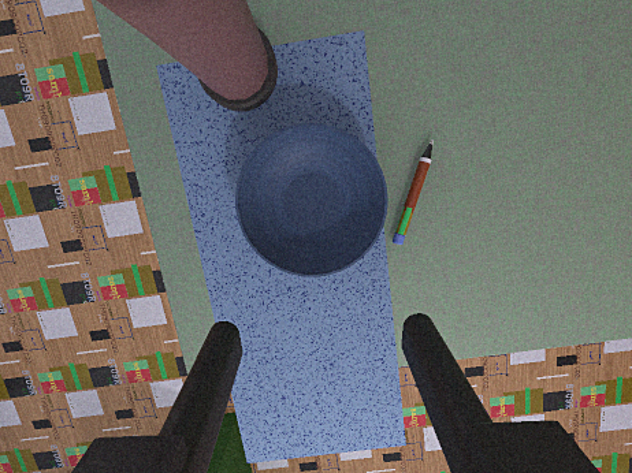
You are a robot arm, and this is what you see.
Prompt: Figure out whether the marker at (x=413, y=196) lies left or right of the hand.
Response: right

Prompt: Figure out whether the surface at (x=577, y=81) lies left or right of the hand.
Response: right

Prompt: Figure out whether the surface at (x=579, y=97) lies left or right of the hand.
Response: right

